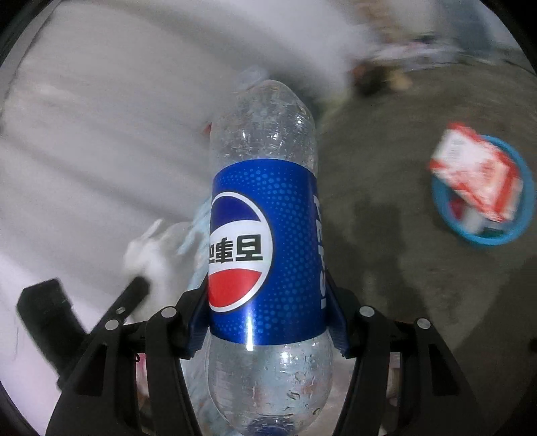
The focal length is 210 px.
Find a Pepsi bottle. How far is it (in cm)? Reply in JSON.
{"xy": [269, 361], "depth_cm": 7.8}
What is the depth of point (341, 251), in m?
0.749
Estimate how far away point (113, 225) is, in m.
1.154
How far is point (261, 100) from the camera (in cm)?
11.9
